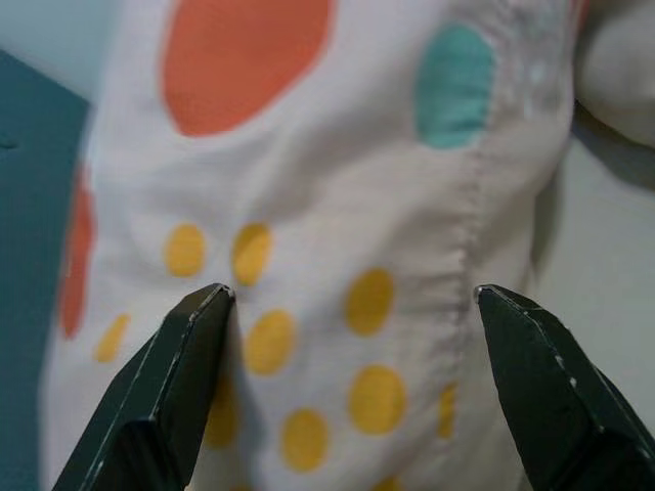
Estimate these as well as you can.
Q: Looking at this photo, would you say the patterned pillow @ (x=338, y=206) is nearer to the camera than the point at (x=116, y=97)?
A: Yes
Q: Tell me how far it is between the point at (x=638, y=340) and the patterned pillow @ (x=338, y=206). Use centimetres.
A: Around 12.7 cm
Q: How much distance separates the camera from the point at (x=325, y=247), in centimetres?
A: Around 9.7 cm
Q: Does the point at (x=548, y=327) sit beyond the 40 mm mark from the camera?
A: Yes
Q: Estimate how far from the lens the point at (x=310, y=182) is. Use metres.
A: Around 0.101 m
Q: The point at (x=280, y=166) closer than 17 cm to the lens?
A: Yes
